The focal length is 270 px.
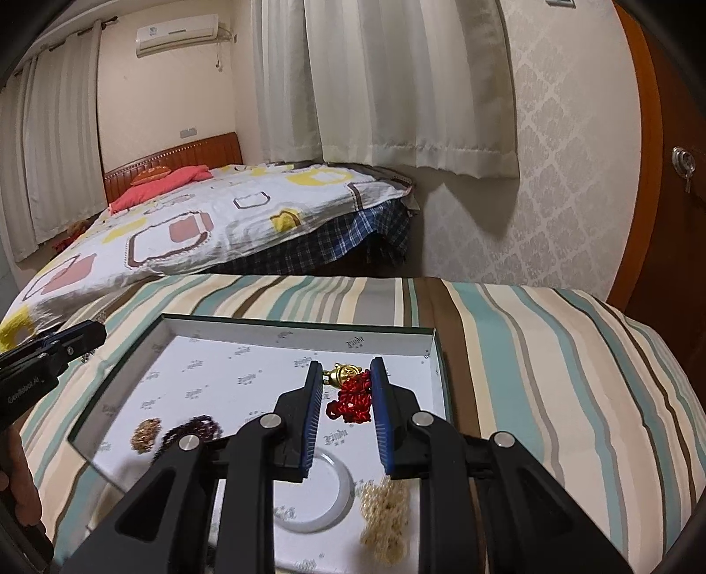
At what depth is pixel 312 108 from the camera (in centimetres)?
102.4

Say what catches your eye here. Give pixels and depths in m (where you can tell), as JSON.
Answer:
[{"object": "cream bead strand", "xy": [385, 517]}, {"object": "gold bead", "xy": [343, 373], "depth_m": 0.125}, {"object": "red knotted charm", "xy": [353, 397], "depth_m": 0.117}, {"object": "pale jade bangle", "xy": [342, 490]}]

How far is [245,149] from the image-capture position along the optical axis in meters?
2.155

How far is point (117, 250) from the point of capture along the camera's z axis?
551 mm

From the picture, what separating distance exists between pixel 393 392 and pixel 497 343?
0.722ft

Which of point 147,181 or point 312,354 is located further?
point 147,181

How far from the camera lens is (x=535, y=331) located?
262mm

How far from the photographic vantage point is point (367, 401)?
0.116 metres

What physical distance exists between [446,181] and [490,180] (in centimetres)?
15.9

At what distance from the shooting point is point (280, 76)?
0.979 meters

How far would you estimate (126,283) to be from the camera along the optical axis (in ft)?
1.613

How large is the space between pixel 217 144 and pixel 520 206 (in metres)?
2.607

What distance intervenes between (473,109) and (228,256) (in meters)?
0.716

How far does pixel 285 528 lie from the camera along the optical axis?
13.1cm

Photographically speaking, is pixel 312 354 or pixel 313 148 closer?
pixel 312 354

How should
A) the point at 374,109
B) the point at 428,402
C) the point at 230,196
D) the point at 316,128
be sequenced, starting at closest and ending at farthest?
the point at 428,402, the point at 374,109, the point at 230,196, the point at 316,128

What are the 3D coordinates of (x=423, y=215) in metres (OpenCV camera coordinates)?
(0.280, -0.310, 0.901)

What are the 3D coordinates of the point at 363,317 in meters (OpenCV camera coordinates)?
(0.022, 0.016, 0.309)
